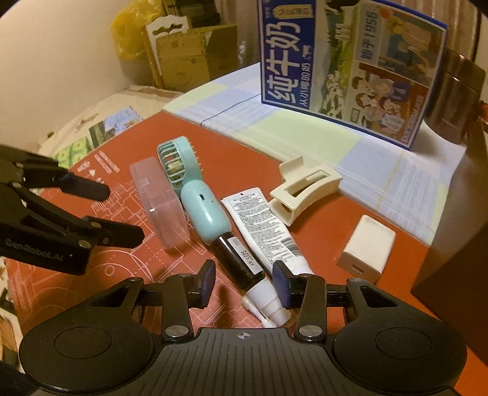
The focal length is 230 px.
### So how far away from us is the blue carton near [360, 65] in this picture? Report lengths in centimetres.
24.4 centimetres.

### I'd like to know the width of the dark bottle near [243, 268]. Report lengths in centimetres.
2.4 centimetres.

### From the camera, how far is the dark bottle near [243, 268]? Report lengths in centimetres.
16.7 centimetres.

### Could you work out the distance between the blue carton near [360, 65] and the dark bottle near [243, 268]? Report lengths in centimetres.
30.9 centimetres.

